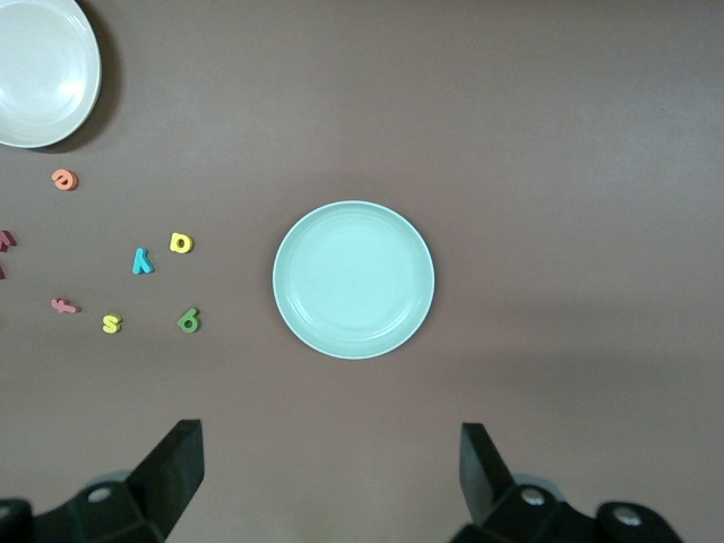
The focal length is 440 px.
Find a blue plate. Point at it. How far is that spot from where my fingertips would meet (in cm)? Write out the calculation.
Where the fingertips would meet: at (336, 432), depth ≈ 16.4 cm
Blue plate: at (353, 282), depth ≈ 55.9 cm
Forward = object depth − fingertip depth = 55.9 − 16.4 = 39.5 cm
Right of the fingertips ≈ -0.4 cm
Down from the fingertips ≈ -4.8 cm
Straight-line distance = √(forward² + right² + down²) = √(39.5² + (-0.4)² + (-4.8)²) = 39.8 cm
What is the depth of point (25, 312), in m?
0.59
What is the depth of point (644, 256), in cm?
54.3
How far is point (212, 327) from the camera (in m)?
0.58
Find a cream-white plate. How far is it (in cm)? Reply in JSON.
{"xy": [49, 45], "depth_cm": 52.7}
